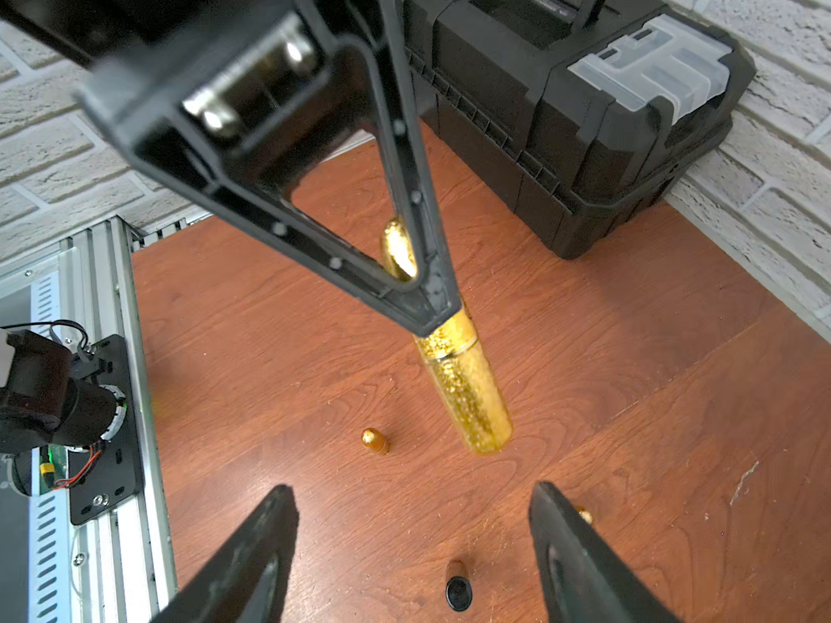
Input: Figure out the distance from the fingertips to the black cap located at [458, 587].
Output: 21.7 cm
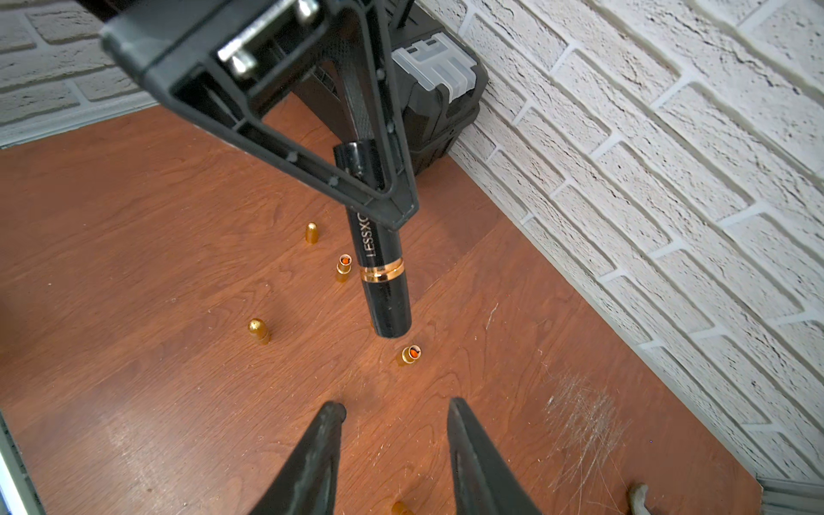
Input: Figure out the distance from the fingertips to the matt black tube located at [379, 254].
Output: 5.8 cm
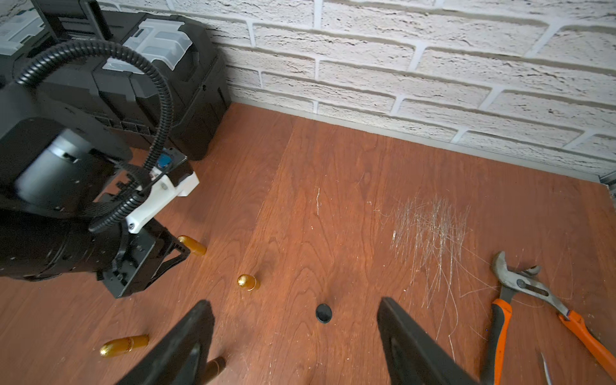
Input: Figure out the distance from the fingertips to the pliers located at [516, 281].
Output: 40.0 cm
